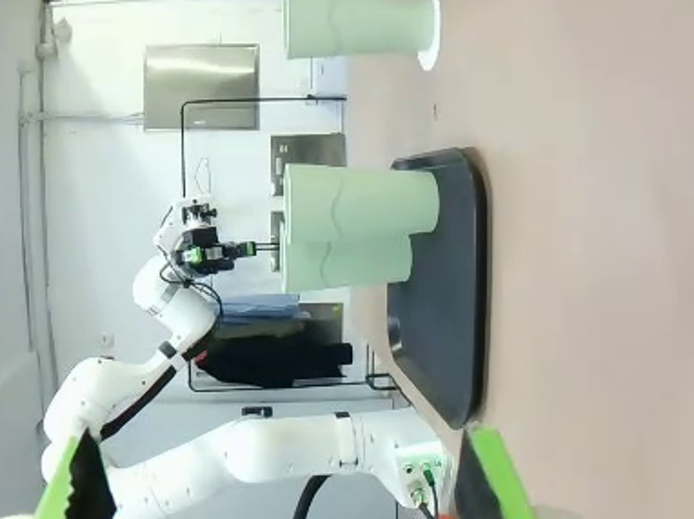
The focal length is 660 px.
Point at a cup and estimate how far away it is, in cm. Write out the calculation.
Position in the image: (331, 200)
Opposite edges: (361, 169), (361, 236)
Apparent size = 236 - 169 = 67 px
Actual size ≈ 6.9 cm
Depth = focal length × actual size / apparent size = 660 × 6.9 / 67 = 68.0 cm
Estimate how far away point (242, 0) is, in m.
4.21
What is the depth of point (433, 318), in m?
0.69
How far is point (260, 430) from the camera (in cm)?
106.3
